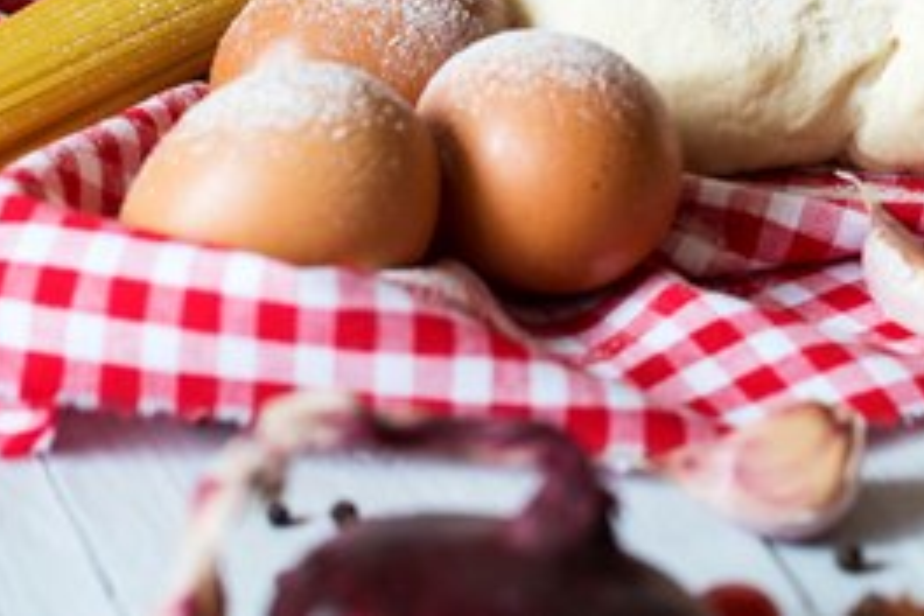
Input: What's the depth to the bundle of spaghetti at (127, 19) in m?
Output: The camera is 0.831 meters from the bundle of spaghetti at (127, 19).
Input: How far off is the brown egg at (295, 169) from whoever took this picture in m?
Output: Maybe 0.754 meters.
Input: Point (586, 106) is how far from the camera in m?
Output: Approximately 0.768 meters.
